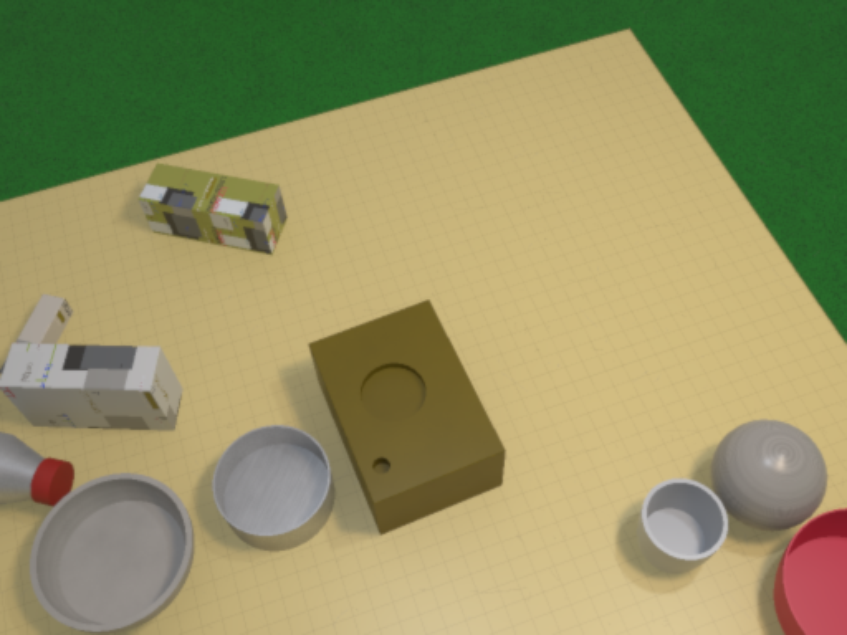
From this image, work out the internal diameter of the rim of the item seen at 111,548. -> 3.6 in
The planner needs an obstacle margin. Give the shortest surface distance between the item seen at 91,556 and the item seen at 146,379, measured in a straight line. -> 1.7 in
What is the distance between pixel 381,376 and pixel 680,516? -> 8.4 in
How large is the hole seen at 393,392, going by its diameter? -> 1.7 in
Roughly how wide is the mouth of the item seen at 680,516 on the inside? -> 1.8 in
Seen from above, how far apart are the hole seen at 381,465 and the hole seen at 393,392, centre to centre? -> 2.0 in
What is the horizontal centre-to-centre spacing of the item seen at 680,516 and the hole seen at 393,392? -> 7.7 in
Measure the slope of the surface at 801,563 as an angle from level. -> 0 deg
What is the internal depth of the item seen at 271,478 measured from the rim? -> 1.0 in
